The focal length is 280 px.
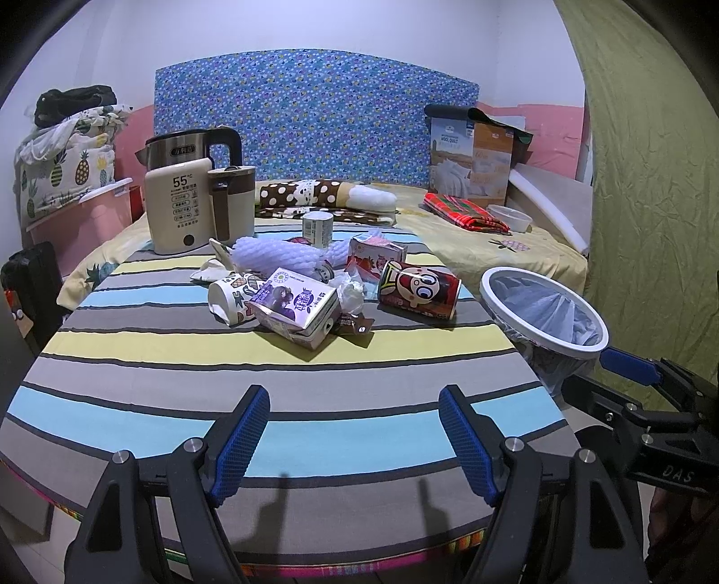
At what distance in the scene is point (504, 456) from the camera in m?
0.068

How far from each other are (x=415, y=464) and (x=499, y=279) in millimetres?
403

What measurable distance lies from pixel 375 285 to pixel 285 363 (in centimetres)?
17.6

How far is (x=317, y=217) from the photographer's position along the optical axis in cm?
40.8

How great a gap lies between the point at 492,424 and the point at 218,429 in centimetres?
9.5

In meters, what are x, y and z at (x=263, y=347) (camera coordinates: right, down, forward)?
(-0.086, 0.030, 0.244)

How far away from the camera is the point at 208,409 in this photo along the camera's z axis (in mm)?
179

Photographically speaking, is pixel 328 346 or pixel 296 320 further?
pixel 328 346

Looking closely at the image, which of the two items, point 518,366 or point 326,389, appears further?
point 518,366

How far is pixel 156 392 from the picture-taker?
180 millimetres

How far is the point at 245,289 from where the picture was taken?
266 millimetres

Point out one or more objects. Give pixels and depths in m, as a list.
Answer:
- striped table [315,360]: 0.238 m

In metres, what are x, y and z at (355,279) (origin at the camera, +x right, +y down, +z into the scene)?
(-0.001, -0.042, 0.325)

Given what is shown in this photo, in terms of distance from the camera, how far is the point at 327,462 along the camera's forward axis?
15.9 centimetres

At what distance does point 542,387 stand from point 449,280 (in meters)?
0.151

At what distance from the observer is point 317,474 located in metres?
0.150

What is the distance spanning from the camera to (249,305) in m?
0.250

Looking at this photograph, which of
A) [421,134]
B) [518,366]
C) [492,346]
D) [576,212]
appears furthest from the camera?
[421,134]
